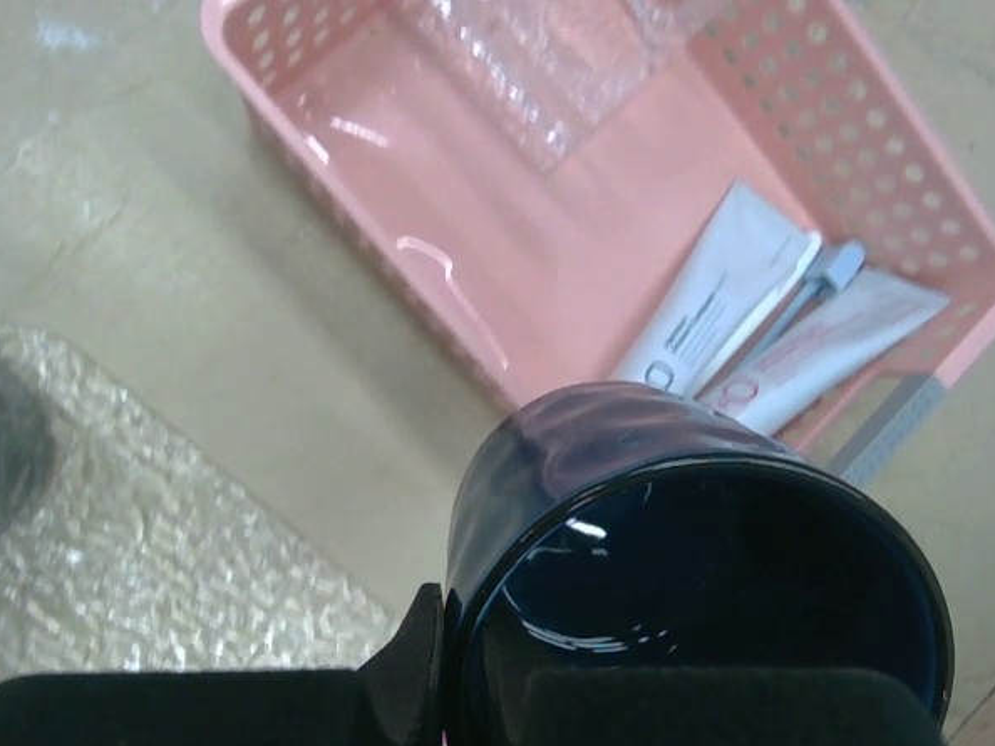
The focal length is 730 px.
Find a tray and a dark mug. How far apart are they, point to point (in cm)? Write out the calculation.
Tray: at (530, 252), depth ≈ 34.6 cm
Dark mug: at (659, 545), depth ≈ 20.0 cm
Difference in the image plane ≈ 11.5 cm
Depth difference = 34.6 − 20.0 = 14.6 cm
Distance = √(difference in the image plane² + depth difference²) = √(11.5² + 14.6²) = 18.6 cm
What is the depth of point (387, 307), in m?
0.334
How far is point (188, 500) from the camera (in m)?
0.317
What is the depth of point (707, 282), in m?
0.346
